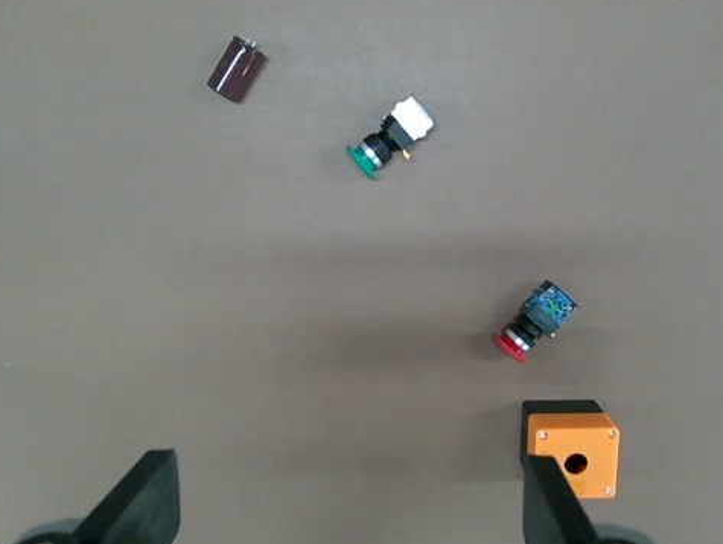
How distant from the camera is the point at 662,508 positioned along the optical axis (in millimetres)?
609

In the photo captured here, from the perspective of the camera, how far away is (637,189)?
0.54 m

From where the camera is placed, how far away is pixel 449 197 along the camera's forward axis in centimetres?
55.6

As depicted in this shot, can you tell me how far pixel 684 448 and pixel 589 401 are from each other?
11.4 centimetres

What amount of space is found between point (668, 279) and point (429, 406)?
0.27 meters

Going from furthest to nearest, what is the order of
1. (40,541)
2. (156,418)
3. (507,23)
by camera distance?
(156,418), (507,23), (40,541)

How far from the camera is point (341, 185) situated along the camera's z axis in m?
0.56

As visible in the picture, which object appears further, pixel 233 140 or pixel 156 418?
pixel 156 418

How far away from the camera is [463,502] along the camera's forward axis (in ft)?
2.04

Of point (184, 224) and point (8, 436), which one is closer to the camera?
point (184, 224)

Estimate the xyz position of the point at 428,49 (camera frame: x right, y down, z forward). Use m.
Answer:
(0.062, -0.204, 0.529)

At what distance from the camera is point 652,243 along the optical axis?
553 millimetres

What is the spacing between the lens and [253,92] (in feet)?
1.80

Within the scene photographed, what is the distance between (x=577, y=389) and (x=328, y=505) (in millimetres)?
287

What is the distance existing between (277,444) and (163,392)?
128 mm

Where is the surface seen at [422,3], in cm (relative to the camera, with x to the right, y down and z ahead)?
(5.5, -24.3, 52.1)

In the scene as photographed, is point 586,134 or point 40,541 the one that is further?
point 586,134

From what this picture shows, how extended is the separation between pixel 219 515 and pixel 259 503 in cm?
4.6

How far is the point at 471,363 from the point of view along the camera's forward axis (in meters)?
0.59

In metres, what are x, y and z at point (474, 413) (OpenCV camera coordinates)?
(0.116, 0.144, 0.601)

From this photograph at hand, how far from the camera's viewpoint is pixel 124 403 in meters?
0.62

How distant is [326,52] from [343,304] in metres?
0.24

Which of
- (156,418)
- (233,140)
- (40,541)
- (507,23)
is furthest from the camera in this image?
(156,418)
